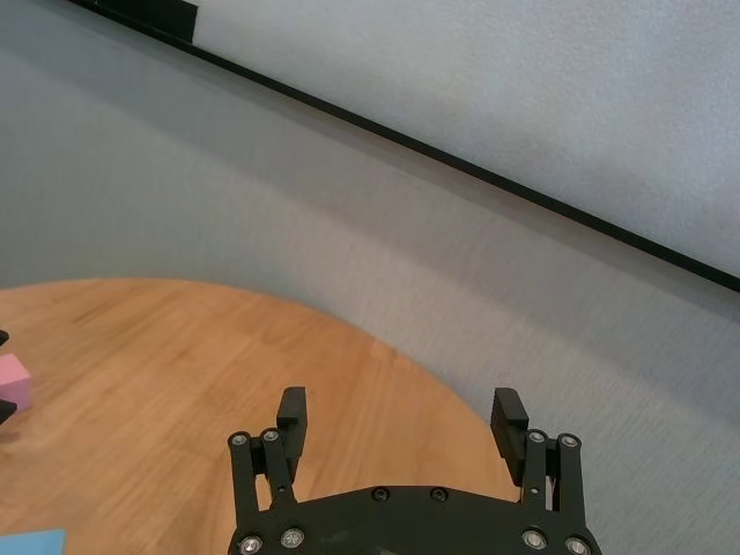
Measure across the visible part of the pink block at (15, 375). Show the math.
Real size ~ 3.3 cm
Endpoints: (15, 356), (15, 402)
Size in pixels = 402 - 356 = 46 px
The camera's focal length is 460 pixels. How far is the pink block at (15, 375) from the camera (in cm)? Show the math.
Depth = focal length * real size / size in pixels = 460 * 3.3 / 46 = 33.0 cm
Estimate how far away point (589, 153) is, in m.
0.416
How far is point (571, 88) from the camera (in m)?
0.409
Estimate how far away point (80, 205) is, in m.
0.779
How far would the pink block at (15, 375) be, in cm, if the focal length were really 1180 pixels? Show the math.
Depth = focal length * real size / size in pixels = 1180 * 3.3 / 46 = 84.7 cm
